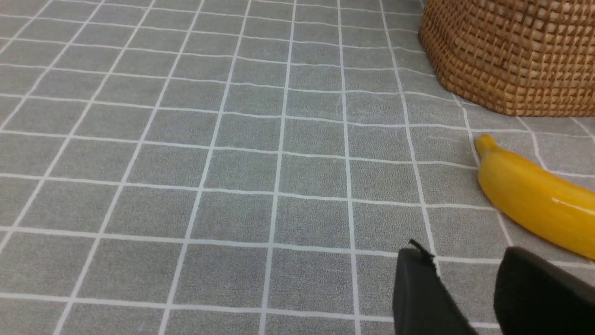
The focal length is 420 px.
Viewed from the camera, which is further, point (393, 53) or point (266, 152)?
point (393, 53)

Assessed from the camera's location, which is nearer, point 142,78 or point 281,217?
point 281,217

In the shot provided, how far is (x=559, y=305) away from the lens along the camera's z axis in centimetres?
9.2

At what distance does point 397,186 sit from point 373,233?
44 millimetres

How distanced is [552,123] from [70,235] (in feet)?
1.15

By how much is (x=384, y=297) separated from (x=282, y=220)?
0.234ft

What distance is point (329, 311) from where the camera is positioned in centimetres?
21.0

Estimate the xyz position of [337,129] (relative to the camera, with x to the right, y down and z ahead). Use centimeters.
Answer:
(2.8, -3.2, 31.1)

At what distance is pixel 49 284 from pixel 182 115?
0.14m

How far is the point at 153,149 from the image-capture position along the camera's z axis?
281 mm

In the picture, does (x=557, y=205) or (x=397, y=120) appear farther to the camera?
(x=397, y=120)

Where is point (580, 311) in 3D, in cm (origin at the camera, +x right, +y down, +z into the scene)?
(5.7, 2.8, 8.5)

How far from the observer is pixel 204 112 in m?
0.31

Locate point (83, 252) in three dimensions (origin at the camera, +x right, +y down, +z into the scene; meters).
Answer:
(-0.114, 0.042, 0.223)

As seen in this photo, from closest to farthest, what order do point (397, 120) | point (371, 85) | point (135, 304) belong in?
point (135, 304) < point (397, 120) < point (371, 85)

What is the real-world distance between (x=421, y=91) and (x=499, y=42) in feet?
0.22

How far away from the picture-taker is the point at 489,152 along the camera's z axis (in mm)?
276

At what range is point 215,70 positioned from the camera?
1.163ft

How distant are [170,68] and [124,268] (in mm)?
191

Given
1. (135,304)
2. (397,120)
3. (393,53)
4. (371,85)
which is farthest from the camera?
(393,53)

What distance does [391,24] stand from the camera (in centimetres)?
43.8

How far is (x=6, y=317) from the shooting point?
0.641ft

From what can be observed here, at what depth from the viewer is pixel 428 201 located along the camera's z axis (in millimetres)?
267
